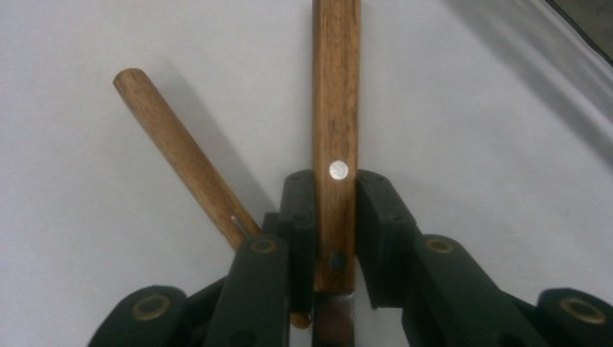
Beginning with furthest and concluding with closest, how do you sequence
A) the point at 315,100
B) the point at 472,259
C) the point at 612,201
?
the point at 612,201
the point at 315,100
the point at 472,259

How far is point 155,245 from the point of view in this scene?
11.4cm

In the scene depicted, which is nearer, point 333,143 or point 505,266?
point 333,143

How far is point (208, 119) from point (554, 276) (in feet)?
0.444

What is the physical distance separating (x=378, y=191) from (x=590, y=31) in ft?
0.329

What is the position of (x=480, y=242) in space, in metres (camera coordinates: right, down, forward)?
(0.062, 0.024, 0.111)

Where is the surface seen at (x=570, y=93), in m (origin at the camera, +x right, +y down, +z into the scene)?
(0.095, -0.029, 0.112)

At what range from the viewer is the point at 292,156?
0.374 ft

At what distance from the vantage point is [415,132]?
11.3 centimetres

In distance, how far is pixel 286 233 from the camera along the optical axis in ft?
0.230

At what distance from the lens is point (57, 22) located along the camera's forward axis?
11.9cm

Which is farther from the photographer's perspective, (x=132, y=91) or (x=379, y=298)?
(x=132, y=91)

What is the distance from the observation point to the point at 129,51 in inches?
4.62

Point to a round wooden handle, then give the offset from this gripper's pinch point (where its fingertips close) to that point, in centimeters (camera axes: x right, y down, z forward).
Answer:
[179, 161], offset (-4.9, -1.0, -1.3)

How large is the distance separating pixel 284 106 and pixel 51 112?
0.088 metres

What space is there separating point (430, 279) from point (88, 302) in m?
0.119

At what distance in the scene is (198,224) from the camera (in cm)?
11.4

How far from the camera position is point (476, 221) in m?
0.111
